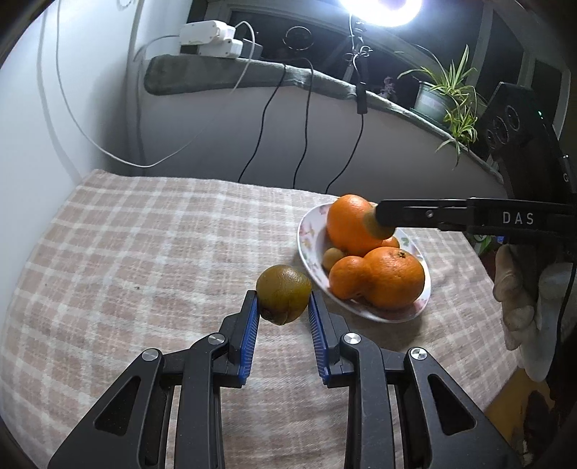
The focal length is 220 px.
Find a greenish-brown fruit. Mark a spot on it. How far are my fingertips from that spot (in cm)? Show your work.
Where the fingertips would meet: pixel (284, 297), depth ≈ 13.1 cm
Greenish-brown fruit: pixel (283, 290), depth ≈ 11.1 cm
Ahead = object depth - fingertip depth = 11.1 - 13.1 = -2.0 cm
Right of the fingertips ≈ 0.0 cm
Down from the fingertips ≈ -0.9 cm
Distance = sqrt(ahead^2 + right^2 + down^2) = sqrt((-2.0)^2 + 0.0^2 + (-0.9)^2) = 2.2 cm
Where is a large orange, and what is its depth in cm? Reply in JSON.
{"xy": [395, 272], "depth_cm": 18.0}
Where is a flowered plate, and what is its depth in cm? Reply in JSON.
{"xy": [313, 241], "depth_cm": 24.7}
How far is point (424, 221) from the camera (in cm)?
11.9
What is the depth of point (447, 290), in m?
0.273
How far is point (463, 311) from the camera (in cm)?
24.5
